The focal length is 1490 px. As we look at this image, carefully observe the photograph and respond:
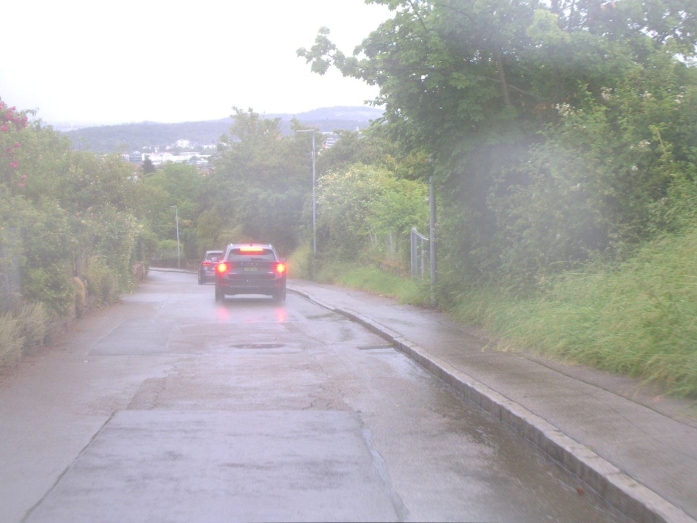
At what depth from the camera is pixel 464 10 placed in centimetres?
2291

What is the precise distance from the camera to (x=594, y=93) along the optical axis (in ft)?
71.5

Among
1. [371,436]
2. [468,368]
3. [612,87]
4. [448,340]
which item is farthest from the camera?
[612,87]

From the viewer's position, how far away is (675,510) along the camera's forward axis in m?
7.47

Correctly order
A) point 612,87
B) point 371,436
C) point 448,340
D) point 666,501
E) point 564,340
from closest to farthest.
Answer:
point 666,501
point 371,436
point 564,340
point 448,340
point 612,87

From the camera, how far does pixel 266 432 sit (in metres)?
11.4

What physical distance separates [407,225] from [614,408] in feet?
90.6

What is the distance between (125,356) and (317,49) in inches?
262

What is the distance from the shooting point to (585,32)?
68.8ft

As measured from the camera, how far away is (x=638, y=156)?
1984cm

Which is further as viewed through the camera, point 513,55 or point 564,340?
point 513,55

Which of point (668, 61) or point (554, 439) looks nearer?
point (554, 439)

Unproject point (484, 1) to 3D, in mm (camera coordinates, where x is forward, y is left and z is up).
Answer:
(22779, -2074, 3946)

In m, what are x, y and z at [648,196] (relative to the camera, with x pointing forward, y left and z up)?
(19.64, -3.95, 0.85)

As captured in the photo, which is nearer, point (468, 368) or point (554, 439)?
point (554, 439)

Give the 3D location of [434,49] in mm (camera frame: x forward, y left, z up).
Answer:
(22258, -1275, 3144)

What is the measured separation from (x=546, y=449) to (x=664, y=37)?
41.6 ft

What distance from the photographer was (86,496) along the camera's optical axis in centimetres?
846

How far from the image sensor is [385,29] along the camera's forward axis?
22.5 meters

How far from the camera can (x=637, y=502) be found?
779 cm

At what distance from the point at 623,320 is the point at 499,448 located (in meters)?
5.46

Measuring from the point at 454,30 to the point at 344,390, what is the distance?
9408 mm

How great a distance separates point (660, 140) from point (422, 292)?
1243 centimetres
